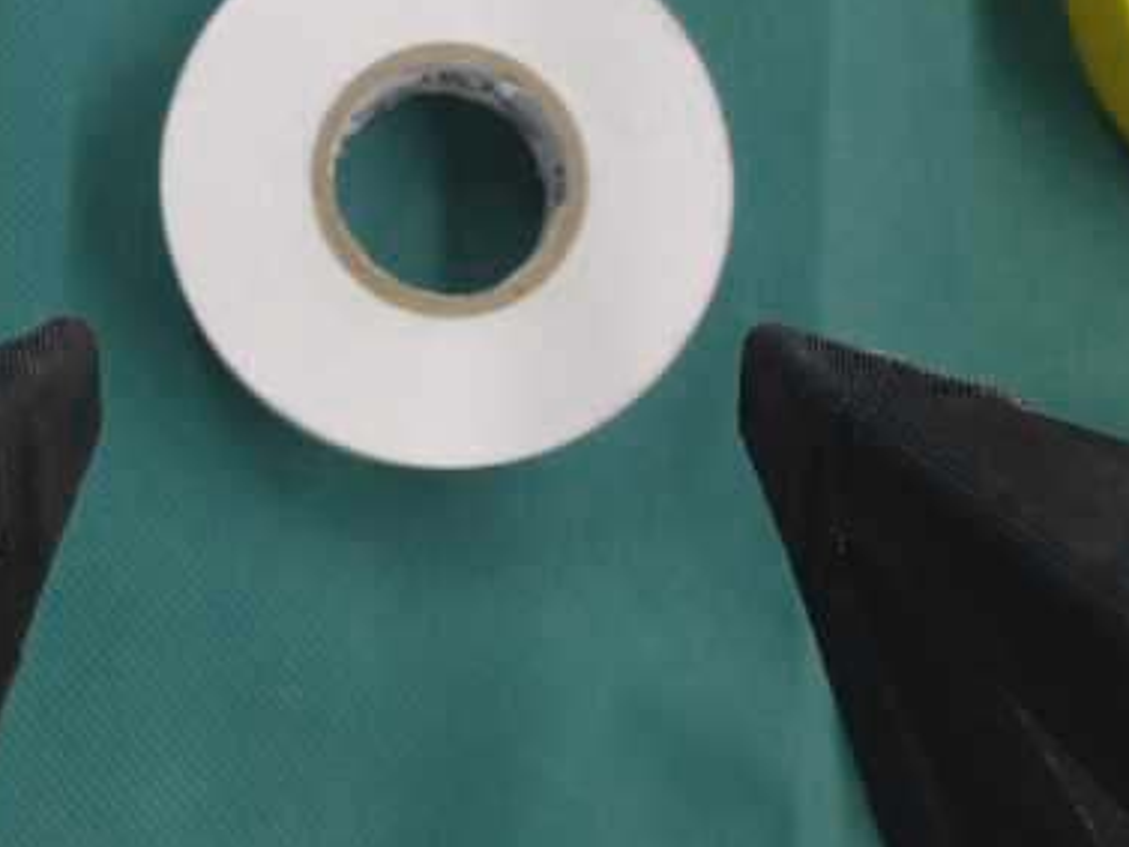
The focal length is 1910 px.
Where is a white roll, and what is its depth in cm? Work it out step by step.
Location: (489, 4)
Endpoints: (163, 185), (732, 185)
Apparent span = 732 - 163 = 569 px
Physical span ≈ 7.6 cm
Depth = focal length * physical span / apparent span = 1910 * 7.6 / 569 = 25.5 cm
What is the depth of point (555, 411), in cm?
25.1
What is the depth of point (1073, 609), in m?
0.101
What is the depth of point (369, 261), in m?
0.251
